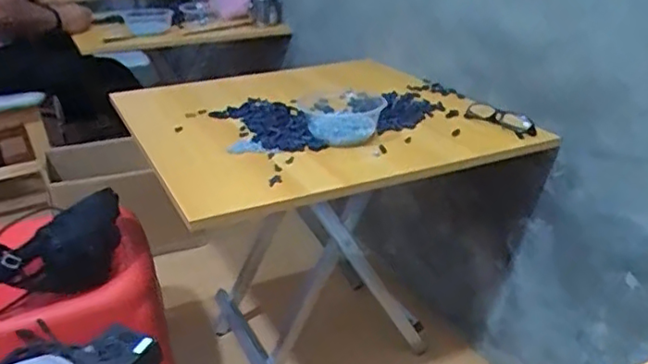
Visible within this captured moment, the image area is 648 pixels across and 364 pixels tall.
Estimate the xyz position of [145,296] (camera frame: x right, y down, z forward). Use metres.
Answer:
(-0.274, 0.176, 0.944)

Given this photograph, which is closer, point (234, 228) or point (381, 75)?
point (381, 75)

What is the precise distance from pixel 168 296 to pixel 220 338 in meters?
0.229

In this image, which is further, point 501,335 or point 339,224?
point 501,335

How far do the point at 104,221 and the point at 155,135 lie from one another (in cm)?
18.2

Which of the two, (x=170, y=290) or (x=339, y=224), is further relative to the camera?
(x=170, y=290)

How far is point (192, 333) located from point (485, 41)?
908 mm

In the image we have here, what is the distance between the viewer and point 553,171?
39.16 inches

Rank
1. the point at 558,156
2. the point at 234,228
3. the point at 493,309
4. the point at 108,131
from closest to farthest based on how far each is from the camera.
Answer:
the point at 558,156 → the point at 493,309 → the point at 234,228 → the point at 108,131

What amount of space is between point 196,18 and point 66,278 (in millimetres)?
1170

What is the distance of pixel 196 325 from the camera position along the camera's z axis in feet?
4.634

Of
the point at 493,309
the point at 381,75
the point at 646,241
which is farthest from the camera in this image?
the point at 381,75

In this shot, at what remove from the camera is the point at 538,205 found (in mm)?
1048

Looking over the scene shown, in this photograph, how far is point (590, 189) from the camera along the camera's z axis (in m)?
0.924

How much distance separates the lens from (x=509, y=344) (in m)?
1.210

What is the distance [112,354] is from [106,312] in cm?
16.7

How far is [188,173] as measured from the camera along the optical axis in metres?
1.171

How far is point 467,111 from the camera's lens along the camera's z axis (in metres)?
1.079

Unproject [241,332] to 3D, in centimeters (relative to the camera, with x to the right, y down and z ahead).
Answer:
(-17.9, 32.5, 132.4)

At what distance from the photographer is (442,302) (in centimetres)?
129.6

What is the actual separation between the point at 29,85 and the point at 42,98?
0.526 ft

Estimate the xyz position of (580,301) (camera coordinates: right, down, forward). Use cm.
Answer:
(42.2, 19.7, 100.9)

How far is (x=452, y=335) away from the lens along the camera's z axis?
50.36 inches
